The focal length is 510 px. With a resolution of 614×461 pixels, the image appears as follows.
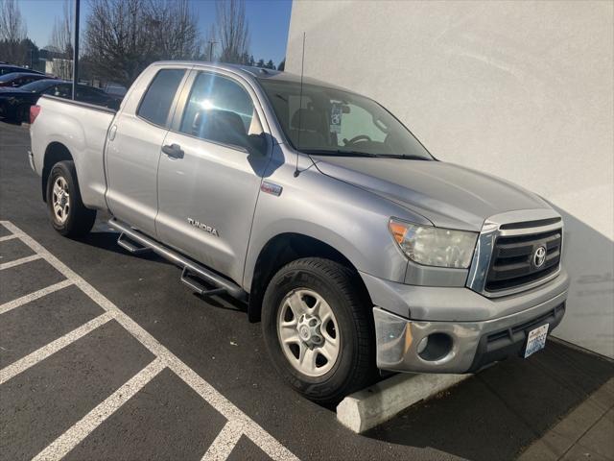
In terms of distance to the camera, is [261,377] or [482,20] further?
[482,20]

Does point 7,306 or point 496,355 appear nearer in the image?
point 496,355

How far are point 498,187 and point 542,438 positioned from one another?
1.56m

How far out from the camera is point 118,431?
259cm

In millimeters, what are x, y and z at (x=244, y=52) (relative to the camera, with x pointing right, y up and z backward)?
(-3248, 9199, -26141)

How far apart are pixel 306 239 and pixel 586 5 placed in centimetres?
336

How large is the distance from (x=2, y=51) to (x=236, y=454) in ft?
165

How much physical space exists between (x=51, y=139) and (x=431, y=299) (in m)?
4.47

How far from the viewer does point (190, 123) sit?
12.7 feet

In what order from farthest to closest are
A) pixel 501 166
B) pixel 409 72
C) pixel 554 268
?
pixel 409 72 > pixel 501 166 > pixel 554 268

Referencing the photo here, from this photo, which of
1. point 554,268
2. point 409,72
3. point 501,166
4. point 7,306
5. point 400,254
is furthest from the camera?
point 409,72

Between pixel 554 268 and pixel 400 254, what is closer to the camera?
pixel 400 254

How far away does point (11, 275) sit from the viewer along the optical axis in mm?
4344

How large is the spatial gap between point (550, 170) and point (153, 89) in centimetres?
362

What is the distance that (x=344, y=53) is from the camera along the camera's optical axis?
22.7 ft

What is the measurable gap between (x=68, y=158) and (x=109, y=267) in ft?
4.69

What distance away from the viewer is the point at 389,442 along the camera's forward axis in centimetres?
280

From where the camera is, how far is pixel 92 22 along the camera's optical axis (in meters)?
27.7

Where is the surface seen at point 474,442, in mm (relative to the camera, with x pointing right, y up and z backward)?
(968, -1223, -2924)

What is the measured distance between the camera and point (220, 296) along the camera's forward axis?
177 inches

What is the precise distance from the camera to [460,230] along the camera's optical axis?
2.55m

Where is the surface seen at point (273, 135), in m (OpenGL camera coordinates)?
(-0.22, 0.61, -3.29)

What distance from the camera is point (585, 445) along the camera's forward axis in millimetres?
3092
